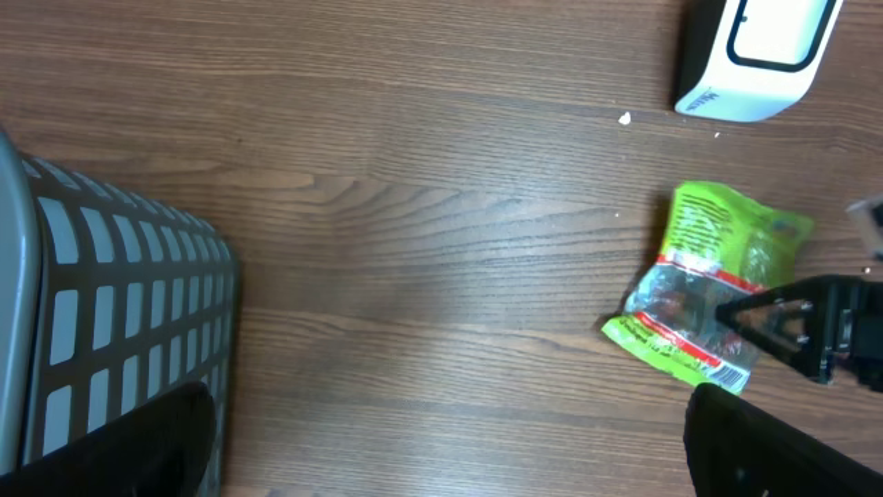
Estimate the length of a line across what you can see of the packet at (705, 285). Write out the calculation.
True span ~ 17.0 cm
Edges: (667, 372), (744, 198)
Span in pixels = sqrt((744 - 667)**2 + (372 - 198)**2) = 190 px
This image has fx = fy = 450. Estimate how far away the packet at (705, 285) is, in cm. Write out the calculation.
Distance from the camera = focal length * true span / span in pixels = 450 * 17.0 / 190 = 40.3 cm
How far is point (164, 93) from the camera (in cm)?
39.8
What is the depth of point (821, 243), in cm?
42.0
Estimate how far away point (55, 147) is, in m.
0.395
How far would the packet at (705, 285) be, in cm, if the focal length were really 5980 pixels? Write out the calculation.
Distance from the camera = focal length * true span / span in pixels = 5980 * 17.0 / 190 = 535.1 cm
